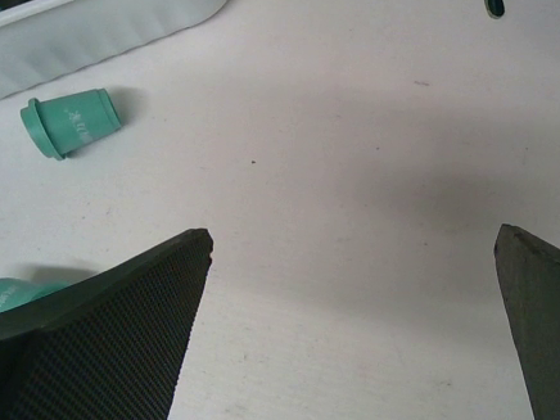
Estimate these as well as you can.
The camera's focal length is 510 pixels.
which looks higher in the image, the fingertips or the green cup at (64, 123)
The green cup at (64, 123).
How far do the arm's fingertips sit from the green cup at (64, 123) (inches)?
Approximately 7.8 inches.
